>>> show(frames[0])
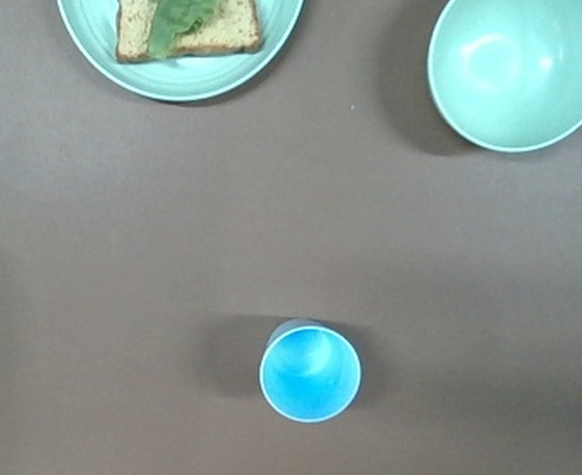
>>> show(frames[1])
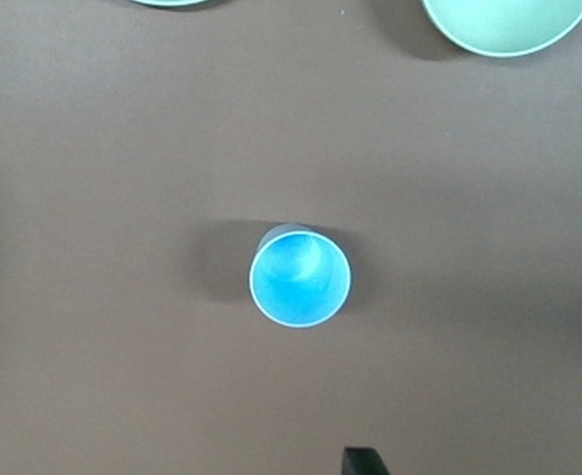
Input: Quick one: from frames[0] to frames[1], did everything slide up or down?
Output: Up
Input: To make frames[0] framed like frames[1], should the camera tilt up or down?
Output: Down
